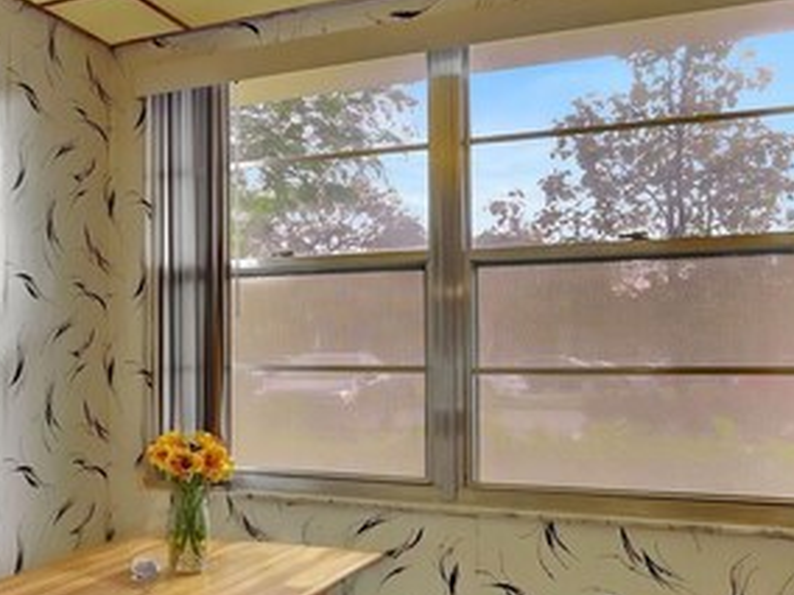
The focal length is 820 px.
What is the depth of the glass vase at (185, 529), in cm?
226.4
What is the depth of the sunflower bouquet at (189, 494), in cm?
226.2
